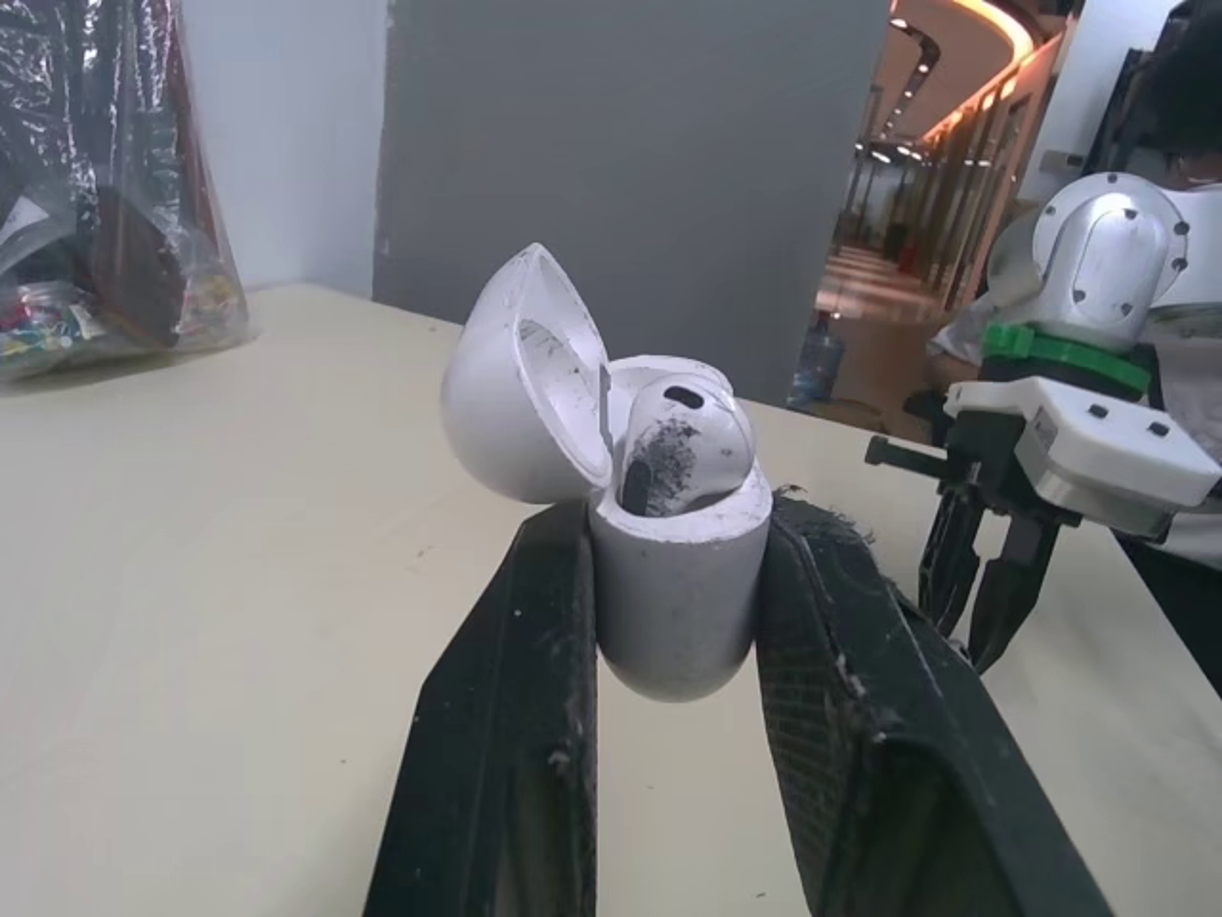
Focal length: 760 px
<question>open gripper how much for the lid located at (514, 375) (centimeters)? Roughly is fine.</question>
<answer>~2 cm.</answer>
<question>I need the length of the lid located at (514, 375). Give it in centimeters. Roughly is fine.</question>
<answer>~3 cm.</answer>
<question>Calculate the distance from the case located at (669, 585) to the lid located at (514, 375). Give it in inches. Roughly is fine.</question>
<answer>~1 in.</answer>
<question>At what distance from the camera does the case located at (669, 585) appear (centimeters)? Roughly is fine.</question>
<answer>~8 cm.</answer>
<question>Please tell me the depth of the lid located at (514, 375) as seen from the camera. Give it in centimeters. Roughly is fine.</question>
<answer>~8 cm.</answer>
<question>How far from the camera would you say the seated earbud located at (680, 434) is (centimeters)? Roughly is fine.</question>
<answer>~8 cm.</answer>
